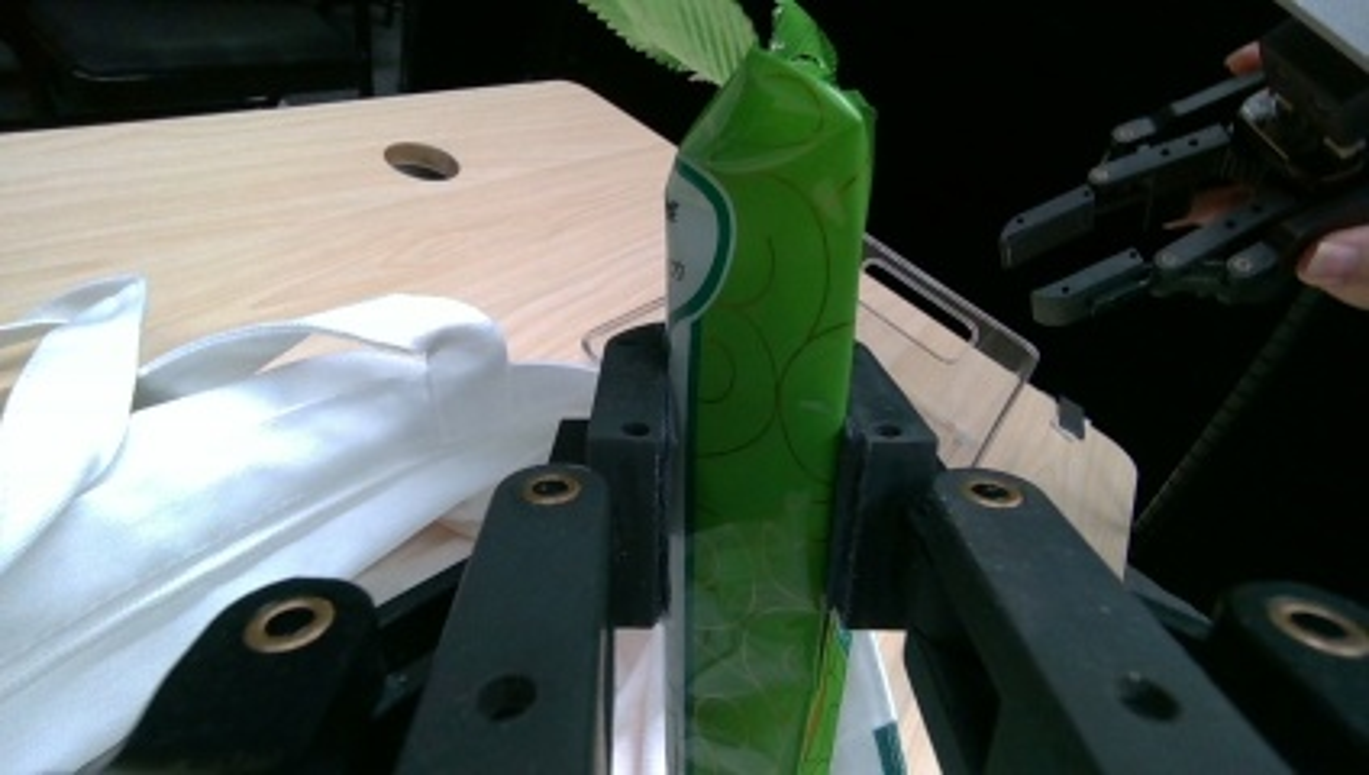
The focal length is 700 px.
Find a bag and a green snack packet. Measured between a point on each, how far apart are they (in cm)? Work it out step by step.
Bag: at (214, 473), depth ~ 18.1 cm
Green snack packet: at (766, 188), depth ~ 7.6 cm
Difference in the image plane ~ 13.8 cm
Depth difference = 18.1 - 7.6 = 10.5 cm
Total distance = sqrt(difference in the image plane**2 + depth difference**2) = sqrt(13.8**2 + 10.5**2) = 17.3 cm
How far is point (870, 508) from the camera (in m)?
0.083
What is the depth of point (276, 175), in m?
0.407
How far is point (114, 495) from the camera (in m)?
0.166
